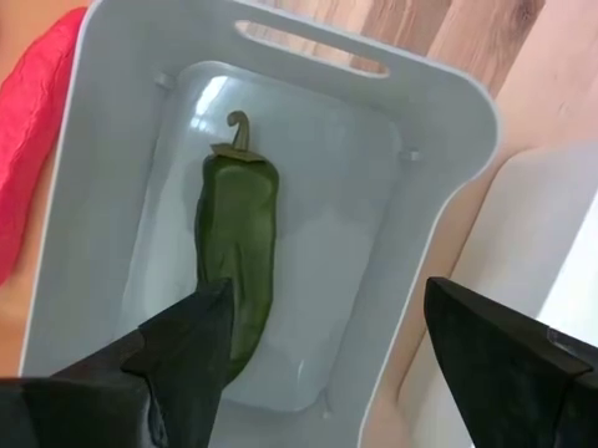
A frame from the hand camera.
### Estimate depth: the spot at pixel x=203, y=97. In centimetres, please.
20.2

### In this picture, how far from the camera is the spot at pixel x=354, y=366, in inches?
8.1

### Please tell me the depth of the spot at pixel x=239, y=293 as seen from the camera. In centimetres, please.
19.6

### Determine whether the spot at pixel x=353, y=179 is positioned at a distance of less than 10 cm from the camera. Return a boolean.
false

